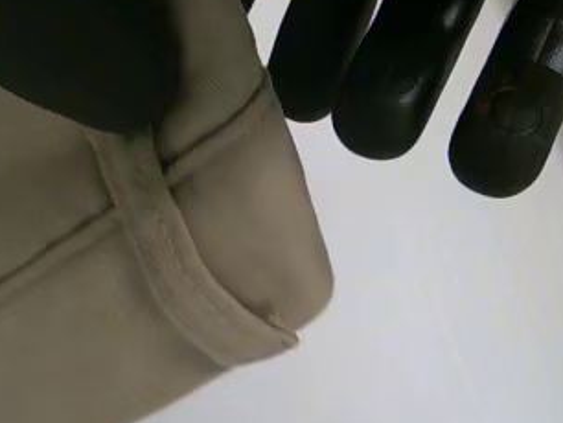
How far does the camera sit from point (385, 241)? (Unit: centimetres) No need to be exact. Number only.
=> 43
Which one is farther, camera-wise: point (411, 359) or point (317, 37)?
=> point (411, 359)
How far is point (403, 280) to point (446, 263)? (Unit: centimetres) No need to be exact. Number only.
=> 6
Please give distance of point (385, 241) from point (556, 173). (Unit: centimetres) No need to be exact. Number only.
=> 28
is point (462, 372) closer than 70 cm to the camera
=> Yes
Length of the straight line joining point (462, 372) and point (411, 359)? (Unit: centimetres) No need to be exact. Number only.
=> 5
